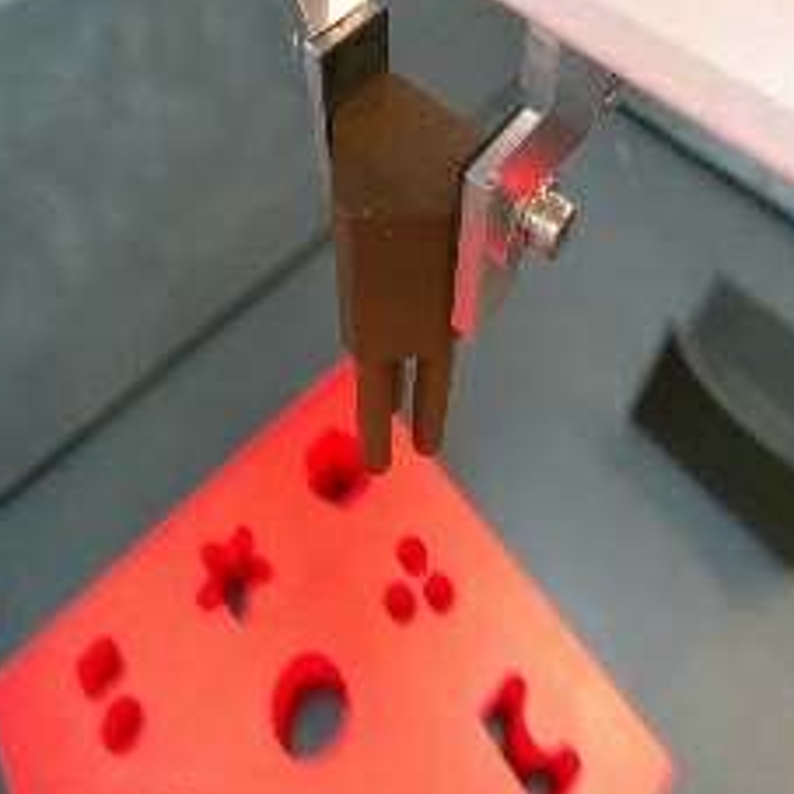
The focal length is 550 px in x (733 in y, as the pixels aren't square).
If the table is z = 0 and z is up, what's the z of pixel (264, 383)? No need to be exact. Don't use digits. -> Zero centimetres.
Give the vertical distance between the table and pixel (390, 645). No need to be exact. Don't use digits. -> Five centimetres.
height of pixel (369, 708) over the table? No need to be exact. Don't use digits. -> Five centimetres.
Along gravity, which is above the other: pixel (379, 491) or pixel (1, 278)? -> Pixel (1, 278).
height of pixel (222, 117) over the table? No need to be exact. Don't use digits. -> Eight centimetres.
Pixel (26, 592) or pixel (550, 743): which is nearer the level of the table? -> Pixel (26, 592).
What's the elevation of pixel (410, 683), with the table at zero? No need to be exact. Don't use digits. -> Five centimetres.
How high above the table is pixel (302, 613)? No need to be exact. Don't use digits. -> Five centimetres.
